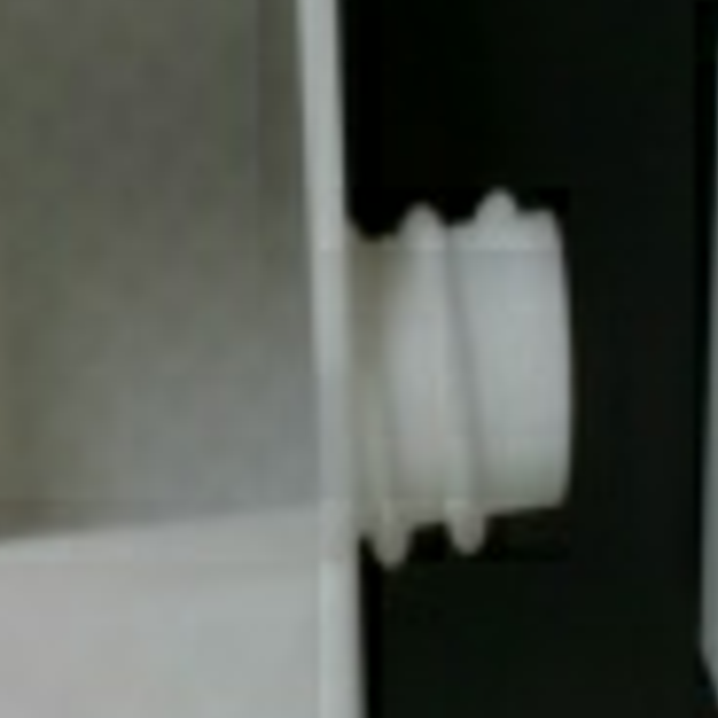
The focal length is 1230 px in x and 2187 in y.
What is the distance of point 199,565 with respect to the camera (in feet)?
0.409

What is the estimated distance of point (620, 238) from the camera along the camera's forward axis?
0.179 m

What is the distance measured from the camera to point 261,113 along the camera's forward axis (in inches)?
6.81

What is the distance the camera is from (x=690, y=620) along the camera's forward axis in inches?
7.41

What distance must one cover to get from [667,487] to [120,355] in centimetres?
8.2

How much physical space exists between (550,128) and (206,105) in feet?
0.159

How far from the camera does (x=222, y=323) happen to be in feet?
0.581

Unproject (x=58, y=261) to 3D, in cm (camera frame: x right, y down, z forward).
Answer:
(-4.3, -0.8, 17.5)

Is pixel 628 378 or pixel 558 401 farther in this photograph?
pixel 628 378

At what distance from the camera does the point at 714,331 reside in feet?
0.584

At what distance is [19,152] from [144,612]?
0.204ft

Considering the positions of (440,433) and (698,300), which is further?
(698,300)

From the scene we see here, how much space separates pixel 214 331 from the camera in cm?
17.7

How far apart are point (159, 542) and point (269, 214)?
5.5 centimetres

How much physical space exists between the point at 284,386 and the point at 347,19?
3.1 cm

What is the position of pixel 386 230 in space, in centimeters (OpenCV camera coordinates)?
(0.4, -1.0, 17.7)

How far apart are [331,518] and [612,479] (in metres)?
0.072

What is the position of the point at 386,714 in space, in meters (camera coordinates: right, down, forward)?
(0.004, 0.031, 0.189)

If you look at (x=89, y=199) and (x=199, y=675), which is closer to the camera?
(x=199, y=675)

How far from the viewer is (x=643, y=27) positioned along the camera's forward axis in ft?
0.571

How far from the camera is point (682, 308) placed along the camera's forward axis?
181 mm
